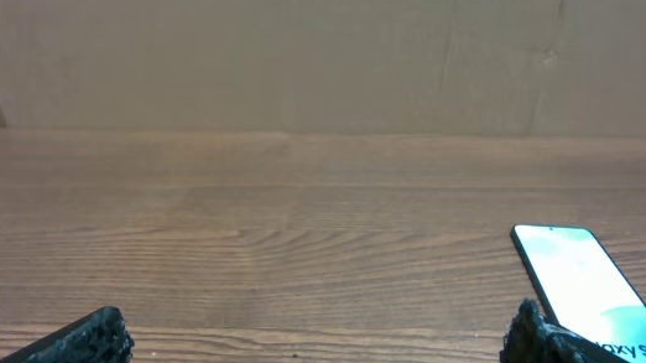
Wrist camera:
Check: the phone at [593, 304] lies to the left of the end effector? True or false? False
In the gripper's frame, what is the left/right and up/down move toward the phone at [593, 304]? Shift 212 mm to the right and 147 mm down.
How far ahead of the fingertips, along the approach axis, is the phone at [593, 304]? 170 mm in the pointing direction.
